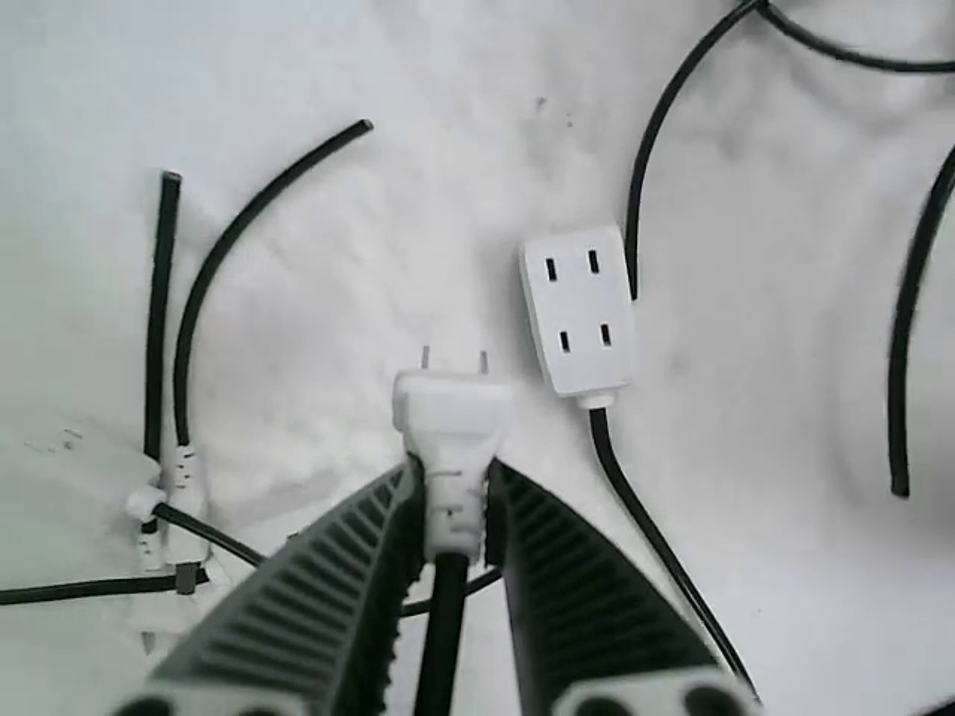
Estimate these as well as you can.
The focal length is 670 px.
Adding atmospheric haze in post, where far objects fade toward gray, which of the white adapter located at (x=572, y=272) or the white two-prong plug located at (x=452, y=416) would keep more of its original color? the white two-prong plug
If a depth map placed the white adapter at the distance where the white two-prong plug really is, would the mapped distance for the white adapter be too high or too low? too low
